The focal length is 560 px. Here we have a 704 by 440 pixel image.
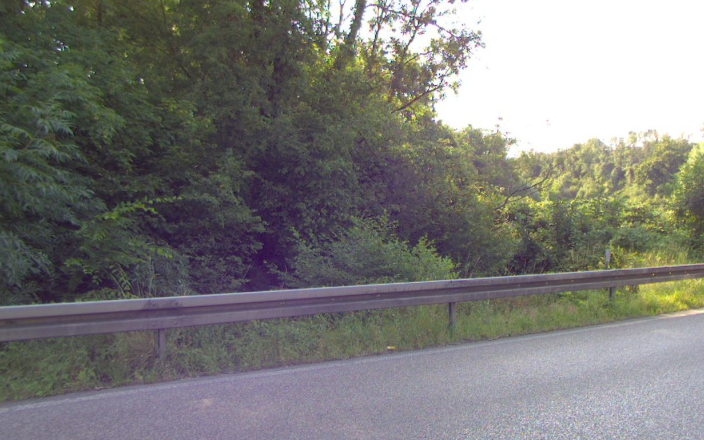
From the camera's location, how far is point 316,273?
497 inches

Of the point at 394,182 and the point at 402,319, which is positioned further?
the point at 394,182

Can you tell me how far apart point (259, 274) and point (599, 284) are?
9.01 metres

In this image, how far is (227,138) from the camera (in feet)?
48.9

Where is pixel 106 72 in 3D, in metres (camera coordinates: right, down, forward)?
(-4.15, -2.38, 9.65)

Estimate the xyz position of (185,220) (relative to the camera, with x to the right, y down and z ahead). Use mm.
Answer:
(-3366, -4, 11477)

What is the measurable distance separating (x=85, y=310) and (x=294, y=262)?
773cm

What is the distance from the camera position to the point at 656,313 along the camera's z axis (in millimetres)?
9562

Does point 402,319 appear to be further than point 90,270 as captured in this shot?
No

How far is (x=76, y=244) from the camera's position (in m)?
8.96

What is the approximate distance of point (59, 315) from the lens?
5313 mm

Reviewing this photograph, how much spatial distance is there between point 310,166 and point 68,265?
7013 millimetres

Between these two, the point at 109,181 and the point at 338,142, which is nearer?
the point at 109,181

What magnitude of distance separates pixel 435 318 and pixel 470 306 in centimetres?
122

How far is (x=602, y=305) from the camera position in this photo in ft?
32.3

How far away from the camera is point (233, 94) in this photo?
1416cm

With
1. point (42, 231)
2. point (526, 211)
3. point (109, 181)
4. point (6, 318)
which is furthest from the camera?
point (526, 211)

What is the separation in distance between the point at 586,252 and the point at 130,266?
50.3 feet

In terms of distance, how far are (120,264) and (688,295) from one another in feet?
35.4

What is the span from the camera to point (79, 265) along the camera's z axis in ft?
25.8

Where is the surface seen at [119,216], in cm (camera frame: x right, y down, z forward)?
(-378, -5, 930)

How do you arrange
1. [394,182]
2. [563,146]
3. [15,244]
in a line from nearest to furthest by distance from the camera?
[15,244] → [394,182] → [563,146]

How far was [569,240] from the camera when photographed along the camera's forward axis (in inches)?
864
